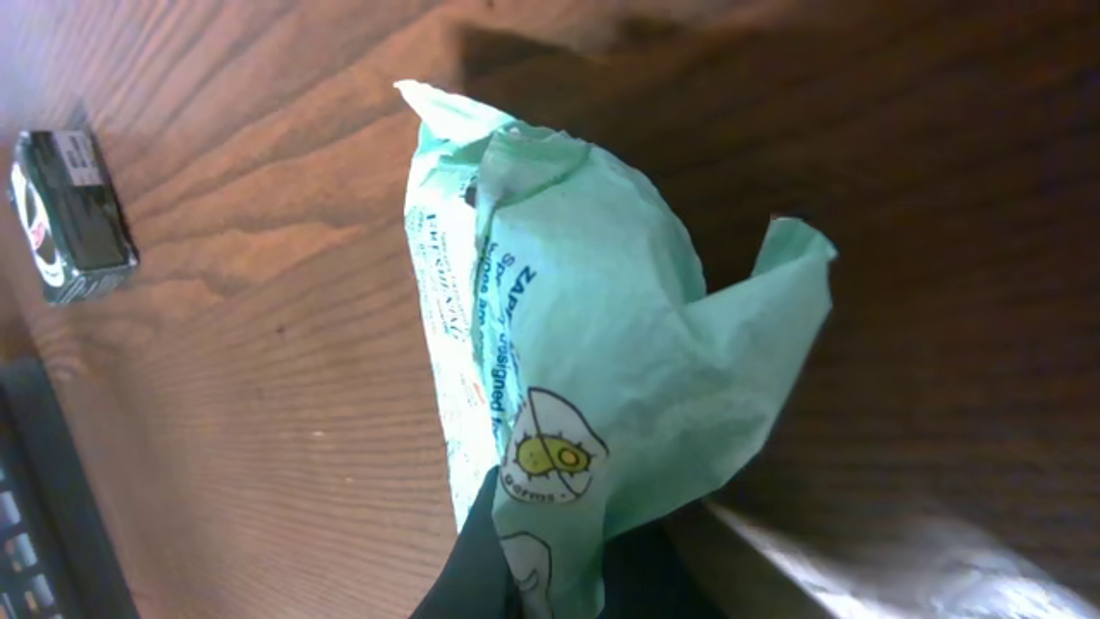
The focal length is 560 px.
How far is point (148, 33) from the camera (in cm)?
18.4
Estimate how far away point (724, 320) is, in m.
0.065
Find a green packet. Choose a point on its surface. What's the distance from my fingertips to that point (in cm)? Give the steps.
Where the fingertips would meet: pixel (543, 511), depth ≈ 9.5 cm
Green packet: pixel (616, 377), depth ≈ 6.3 cm
Forward = object depth − fingertip depth = 6.3 − 9.5 = -3.2 cm
Right of the fingertips ≈ 0.8 cm
Down from the fingertips ≈ -2.7 cm
Distance = √(forward² + right² + down²) = √((-3.2)² + 0.8² + (-2.7)²) = 4.3 cm
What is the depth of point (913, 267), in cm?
6.8
